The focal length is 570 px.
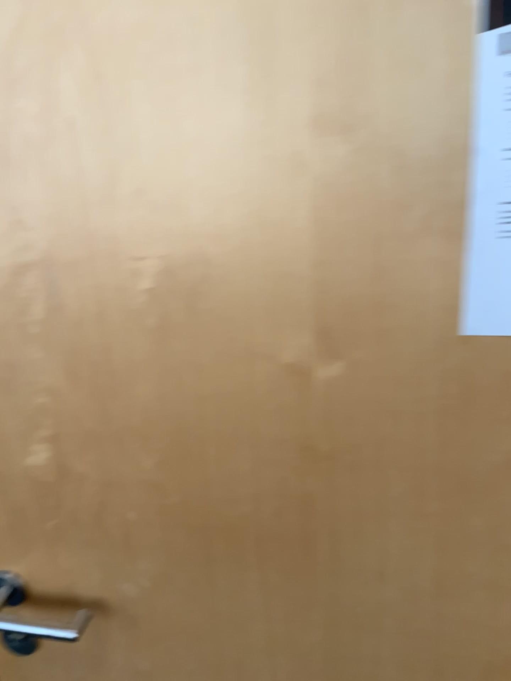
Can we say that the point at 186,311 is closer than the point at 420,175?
No

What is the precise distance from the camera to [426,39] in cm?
48

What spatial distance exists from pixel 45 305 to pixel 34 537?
32 centimetres

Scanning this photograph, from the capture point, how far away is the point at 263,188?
1.78ft

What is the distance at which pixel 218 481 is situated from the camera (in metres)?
0.66

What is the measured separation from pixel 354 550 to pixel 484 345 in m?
0.28

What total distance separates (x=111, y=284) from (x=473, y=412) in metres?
0.39

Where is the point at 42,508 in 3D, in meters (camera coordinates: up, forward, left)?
(-0.22, 0.72, 0.26)

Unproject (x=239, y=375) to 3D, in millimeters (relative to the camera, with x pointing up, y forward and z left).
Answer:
(-45, 613, 16)

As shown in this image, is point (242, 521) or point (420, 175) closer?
point (420, 175)

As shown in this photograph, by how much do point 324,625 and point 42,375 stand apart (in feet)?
1.47

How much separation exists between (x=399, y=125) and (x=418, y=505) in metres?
0.39

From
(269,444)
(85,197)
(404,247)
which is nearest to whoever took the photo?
(404,247)

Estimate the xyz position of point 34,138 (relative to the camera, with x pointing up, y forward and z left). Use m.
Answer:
(0.19, 0.57, 0.22)

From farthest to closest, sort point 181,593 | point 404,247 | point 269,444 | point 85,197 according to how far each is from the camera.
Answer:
point 181,593 → point 269,444 → point 85,197 → point 404,247

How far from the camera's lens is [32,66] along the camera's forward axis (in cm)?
55

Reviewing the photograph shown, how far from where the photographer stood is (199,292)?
59cm

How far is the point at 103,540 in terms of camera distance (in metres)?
0.72

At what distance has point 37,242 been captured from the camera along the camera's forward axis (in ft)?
1.98

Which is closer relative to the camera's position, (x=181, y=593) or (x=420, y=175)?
(x=420, y=175)

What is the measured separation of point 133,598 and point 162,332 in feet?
1.21

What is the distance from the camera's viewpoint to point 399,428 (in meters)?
0.59

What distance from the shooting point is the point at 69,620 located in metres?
0.75
